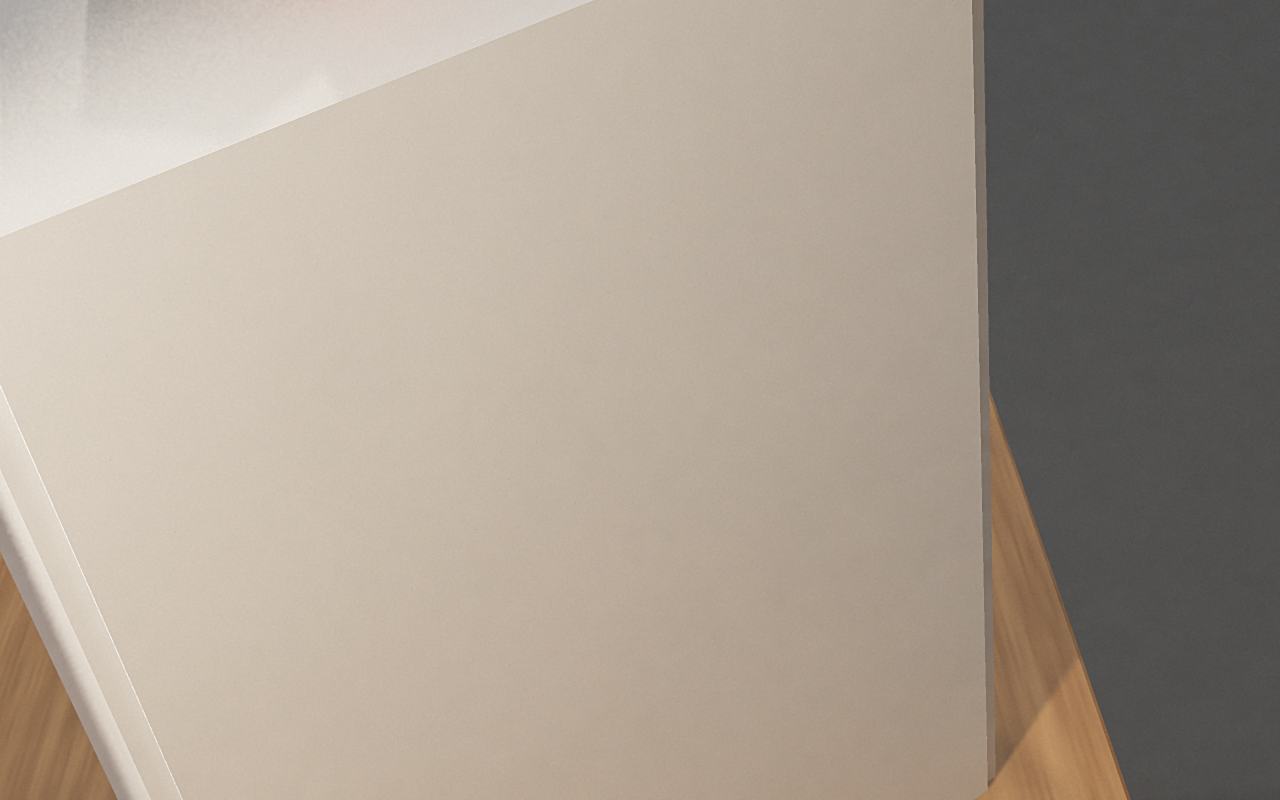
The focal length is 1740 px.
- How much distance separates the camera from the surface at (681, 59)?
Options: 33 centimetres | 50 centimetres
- 50 centimetres
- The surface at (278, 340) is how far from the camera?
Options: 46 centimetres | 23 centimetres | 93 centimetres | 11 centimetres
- 46 centimetres
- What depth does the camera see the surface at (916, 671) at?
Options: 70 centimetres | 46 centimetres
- 70 centimetres
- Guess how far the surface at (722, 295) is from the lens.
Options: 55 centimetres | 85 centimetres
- 55 centimetres
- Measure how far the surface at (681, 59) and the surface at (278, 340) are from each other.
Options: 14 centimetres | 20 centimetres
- 14 centimetres
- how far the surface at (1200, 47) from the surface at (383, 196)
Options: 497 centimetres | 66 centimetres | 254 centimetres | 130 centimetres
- 254 centimetres
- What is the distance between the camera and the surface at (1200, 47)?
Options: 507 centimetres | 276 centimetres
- 276 centimetres
